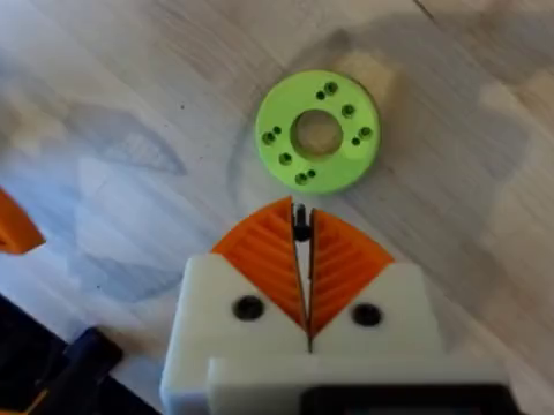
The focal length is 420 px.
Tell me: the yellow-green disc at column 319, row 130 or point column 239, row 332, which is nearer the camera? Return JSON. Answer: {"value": "point column 239, row 332"}
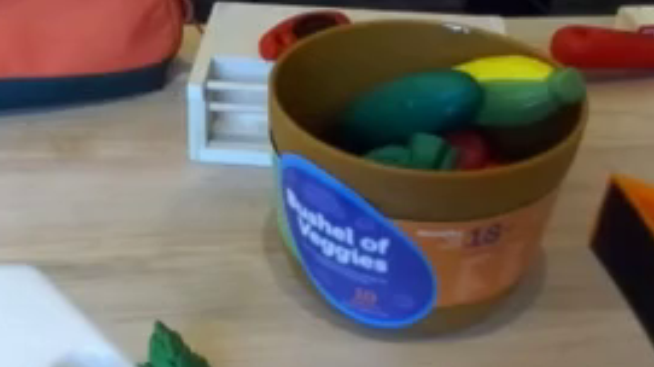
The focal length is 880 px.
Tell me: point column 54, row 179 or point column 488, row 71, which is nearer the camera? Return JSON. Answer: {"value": "point column 488, row 71"}
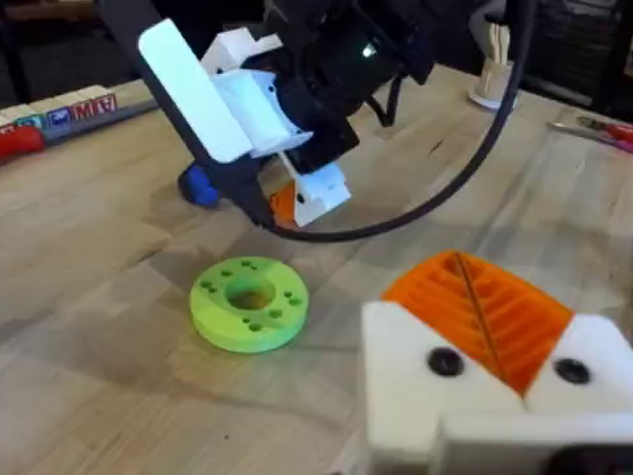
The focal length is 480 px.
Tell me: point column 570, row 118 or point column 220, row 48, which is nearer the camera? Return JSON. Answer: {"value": "point column 220, row 48"}
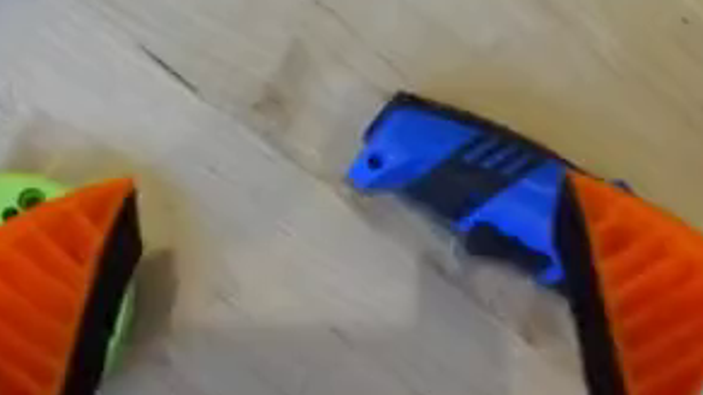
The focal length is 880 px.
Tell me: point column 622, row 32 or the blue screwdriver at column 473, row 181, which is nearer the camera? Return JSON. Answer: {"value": "blue screwdriver at column 473, row 181"}
